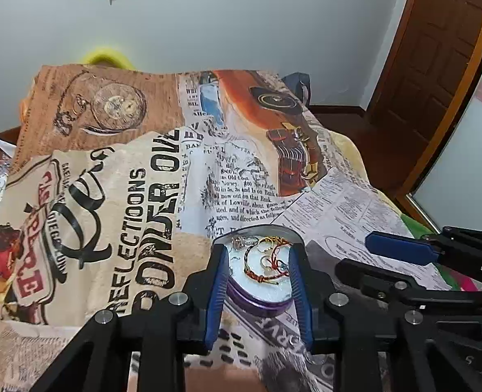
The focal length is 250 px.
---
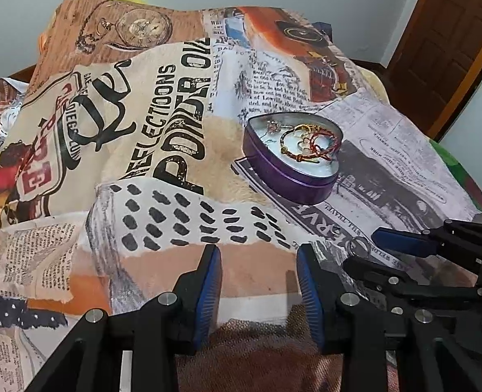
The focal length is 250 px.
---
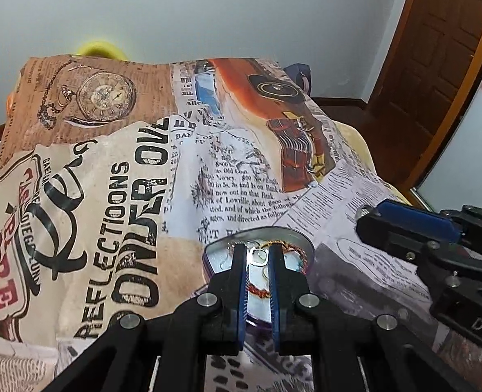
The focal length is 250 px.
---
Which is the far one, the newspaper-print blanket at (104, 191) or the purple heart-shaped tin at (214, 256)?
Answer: The newspaper-print blanket.
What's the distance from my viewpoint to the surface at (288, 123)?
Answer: Around 49.4 cm.
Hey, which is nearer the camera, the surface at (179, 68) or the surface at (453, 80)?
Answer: The surface at (179, 68).
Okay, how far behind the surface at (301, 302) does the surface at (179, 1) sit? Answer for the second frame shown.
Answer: Around 86.8 cm.
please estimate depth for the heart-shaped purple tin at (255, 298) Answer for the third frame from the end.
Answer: Around 21.7 cm.
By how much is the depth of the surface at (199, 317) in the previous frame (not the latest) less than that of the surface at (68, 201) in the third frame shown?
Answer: 16.1 cm.
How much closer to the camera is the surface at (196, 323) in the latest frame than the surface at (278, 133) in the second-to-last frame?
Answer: 17.3 cm.
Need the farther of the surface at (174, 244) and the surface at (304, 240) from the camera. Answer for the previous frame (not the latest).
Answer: The surface at (304, 240).
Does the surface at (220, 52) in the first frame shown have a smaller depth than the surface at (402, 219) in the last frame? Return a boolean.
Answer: False
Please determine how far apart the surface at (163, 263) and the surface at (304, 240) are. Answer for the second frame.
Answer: Around 10.9 cm.
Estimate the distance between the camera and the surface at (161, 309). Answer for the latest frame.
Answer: Around 17.7 cm.
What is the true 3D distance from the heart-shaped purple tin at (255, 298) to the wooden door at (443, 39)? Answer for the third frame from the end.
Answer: Around 203.2 cm.
